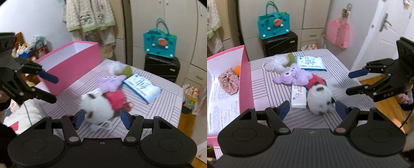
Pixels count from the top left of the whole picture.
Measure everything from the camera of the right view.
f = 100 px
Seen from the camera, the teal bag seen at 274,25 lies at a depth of 722 mm.
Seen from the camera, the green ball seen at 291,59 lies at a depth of 358 mm.
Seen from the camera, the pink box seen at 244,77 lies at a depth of 216 mm.
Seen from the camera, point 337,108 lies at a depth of 135 mm.
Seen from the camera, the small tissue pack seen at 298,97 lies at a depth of 268 mm.
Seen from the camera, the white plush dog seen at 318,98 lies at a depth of 227 mm.
